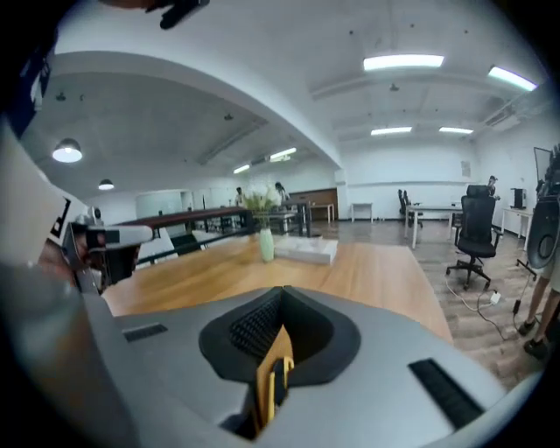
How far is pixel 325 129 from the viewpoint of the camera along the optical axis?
289.9cm

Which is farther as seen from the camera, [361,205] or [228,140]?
[361,205]

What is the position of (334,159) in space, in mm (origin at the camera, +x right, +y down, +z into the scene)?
(1585, -1889, 3567)

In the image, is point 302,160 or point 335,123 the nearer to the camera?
point 335,123

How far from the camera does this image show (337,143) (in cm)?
404.4

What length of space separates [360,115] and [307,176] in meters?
3.227

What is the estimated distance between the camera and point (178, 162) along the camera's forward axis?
4390 millimetres

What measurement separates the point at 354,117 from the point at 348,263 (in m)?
4.516

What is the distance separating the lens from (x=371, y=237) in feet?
9.487

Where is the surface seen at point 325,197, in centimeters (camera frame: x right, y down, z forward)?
(193.3, -111.9, 553.0)

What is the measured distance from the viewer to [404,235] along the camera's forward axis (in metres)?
2.607

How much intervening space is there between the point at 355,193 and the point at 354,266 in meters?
5.271

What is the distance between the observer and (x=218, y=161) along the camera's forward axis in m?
5.527

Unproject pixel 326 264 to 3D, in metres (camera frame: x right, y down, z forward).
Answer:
(0.175, 0.162, 0.485)

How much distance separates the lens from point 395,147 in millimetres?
3393

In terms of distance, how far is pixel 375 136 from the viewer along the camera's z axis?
11.766 ft

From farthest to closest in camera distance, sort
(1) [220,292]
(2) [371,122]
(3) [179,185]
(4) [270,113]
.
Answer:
(3) [179,185], (2) [371,122], (4) [270,113], (1) [220,292]

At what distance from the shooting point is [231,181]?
6.440 m

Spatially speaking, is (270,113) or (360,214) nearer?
(270,113)

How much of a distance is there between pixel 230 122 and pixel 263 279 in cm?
412.4

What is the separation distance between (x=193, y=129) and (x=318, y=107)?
3452 mm

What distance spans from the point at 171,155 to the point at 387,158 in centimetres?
826.0

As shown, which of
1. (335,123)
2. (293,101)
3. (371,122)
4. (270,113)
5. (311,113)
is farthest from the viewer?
(335,123)
